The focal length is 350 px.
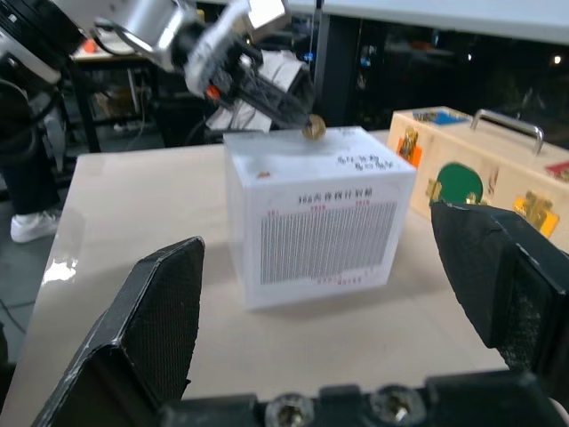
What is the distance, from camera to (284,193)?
29.1 cm

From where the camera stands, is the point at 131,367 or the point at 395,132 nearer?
the point at 131,367

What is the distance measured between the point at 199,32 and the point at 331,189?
0.580 feet

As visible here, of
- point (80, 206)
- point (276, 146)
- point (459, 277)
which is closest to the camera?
point (459, 277)

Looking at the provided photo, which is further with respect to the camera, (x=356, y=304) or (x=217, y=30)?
(x=356, y=304)

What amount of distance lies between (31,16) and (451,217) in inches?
13.92

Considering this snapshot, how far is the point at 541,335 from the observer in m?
0.062

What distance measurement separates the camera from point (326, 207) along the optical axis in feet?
1.009

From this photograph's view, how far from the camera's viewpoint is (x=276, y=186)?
0.287m

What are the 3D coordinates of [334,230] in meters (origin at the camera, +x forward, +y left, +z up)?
(0.323, -0.051, -0.017)

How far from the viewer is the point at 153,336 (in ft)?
0.225

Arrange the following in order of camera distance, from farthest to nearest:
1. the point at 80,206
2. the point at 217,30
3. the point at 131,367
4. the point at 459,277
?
1. the point at 80,206
2. the point at 217,30
3. the point at 459,277
4. the point at 131,367

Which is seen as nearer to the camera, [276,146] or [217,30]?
[217,30]

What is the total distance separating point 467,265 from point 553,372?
0.027m

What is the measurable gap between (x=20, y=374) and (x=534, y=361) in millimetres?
340

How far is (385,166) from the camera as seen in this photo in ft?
1.055

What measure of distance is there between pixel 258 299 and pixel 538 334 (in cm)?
29.6

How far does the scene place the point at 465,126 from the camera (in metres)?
0.488

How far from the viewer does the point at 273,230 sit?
305 millimetres

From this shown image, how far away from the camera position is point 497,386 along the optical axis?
4.8 centimetres

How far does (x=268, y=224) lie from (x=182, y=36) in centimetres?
17.6

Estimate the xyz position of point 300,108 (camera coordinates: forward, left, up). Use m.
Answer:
(0.327, -0.019, 0.097)

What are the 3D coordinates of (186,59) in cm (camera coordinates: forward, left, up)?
(30.1, 8.1, 13.3)
